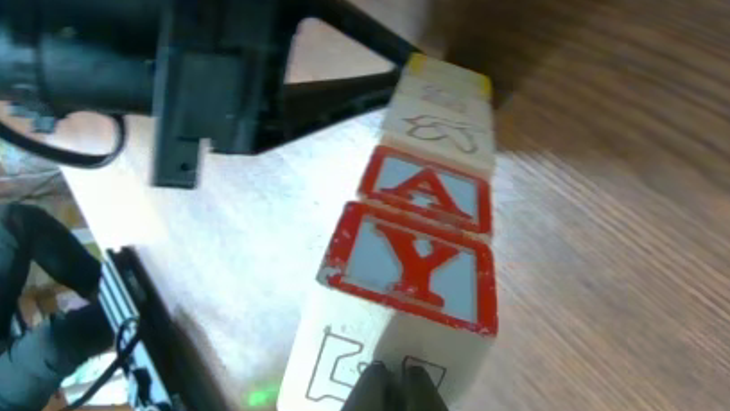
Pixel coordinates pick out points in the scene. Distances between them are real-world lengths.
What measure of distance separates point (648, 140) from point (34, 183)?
236.2 cm

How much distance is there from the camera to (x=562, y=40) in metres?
0.19

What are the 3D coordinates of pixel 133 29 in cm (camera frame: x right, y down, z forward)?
(-6.8, -5.2, 17.2)

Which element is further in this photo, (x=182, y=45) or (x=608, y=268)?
(x=608, y=268)

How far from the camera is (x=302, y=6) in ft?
0.62

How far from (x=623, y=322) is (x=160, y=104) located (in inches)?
6.19

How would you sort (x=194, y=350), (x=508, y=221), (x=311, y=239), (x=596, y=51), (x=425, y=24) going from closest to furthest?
(x=596, y=51)
(x=508, y=221)
(x=425, y=24)
(x=311, y=239)
(x=194, y=350)

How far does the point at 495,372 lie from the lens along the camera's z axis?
231 millimetres

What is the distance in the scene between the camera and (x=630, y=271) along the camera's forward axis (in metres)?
0.18

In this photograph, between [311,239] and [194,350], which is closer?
[311,239]

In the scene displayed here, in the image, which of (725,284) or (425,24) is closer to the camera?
(725,284)

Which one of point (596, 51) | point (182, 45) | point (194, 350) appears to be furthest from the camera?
point (194, 350)

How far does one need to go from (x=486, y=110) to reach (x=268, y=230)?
0.20m

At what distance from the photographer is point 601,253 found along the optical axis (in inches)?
7.48

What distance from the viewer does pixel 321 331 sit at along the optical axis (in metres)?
0.10

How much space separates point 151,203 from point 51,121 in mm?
320

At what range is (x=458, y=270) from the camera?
4.24 inches

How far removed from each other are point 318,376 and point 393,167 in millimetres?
53

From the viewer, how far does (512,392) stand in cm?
22.5

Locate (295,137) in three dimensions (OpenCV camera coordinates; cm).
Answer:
(-2.5, -2.5, 21.5)

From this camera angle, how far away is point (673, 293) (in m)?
0.17

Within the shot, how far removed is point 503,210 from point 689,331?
75 mm

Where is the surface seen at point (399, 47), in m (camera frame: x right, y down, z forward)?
(0.013, -0.060, 0.217)
